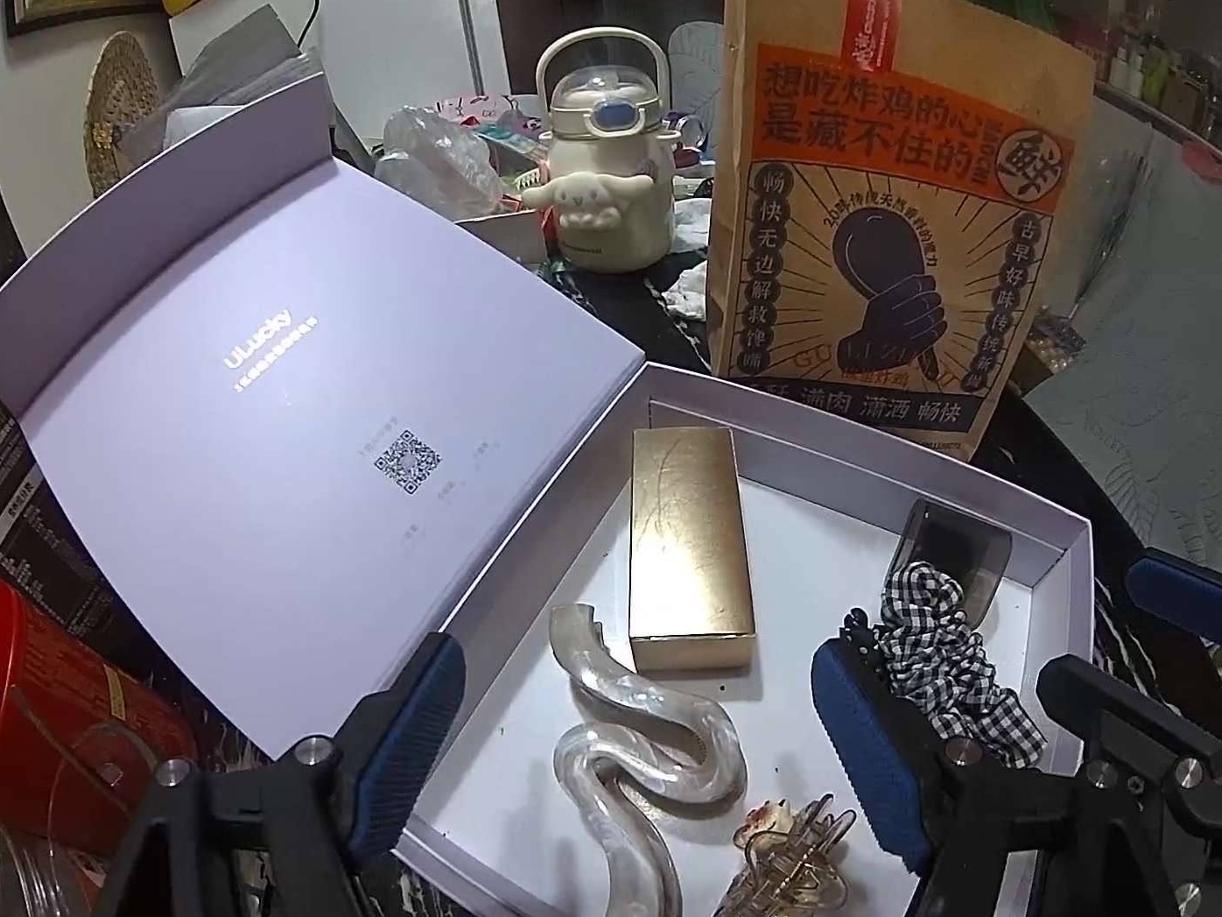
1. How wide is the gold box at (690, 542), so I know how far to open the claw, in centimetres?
approximately 4.4 centimetres
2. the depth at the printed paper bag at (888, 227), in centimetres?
approximately 17.4 centimetres
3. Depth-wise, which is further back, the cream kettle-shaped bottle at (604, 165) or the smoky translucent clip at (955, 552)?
the cream kettle-shaped bottle
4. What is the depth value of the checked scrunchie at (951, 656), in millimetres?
approximately 162 millimetres
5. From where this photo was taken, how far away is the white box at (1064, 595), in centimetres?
approximately 17.3 centimetres
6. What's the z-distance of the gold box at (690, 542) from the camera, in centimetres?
approximately 20.0 centimetres
